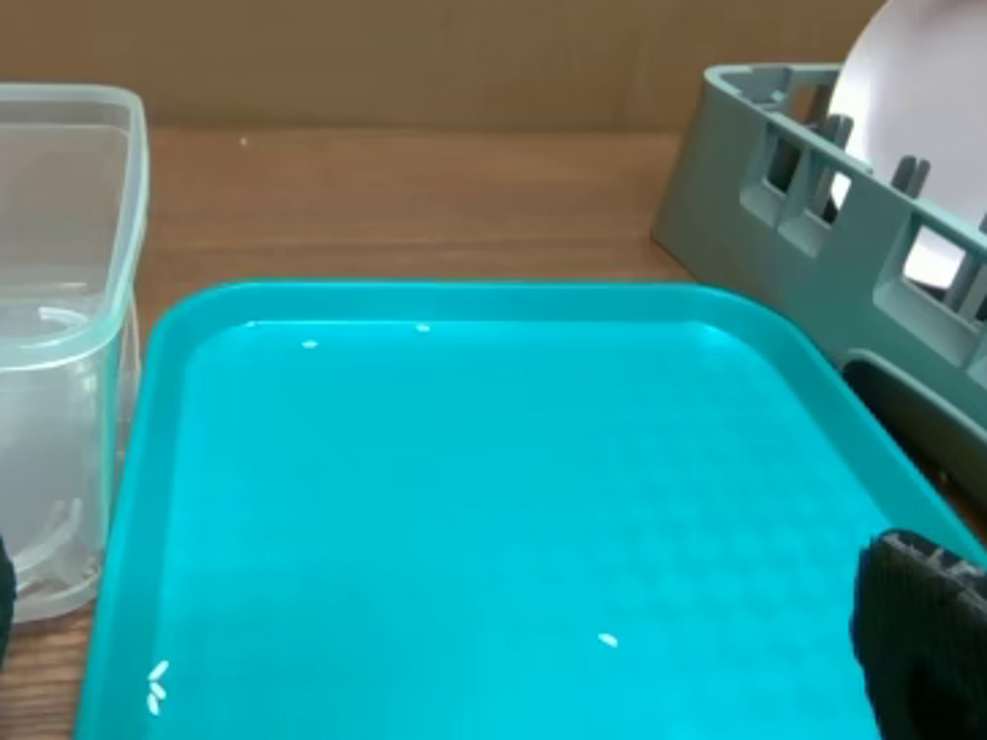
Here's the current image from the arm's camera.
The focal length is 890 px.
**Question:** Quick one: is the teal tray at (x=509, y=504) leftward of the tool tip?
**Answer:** Nope.

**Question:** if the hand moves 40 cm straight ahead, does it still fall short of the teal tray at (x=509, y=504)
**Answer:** Nope.

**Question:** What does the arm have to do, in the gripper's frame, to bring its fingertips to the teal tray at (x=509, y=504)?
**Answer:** 2.7 cm to the right; 15.5 cm down; 18.2 cm forward.

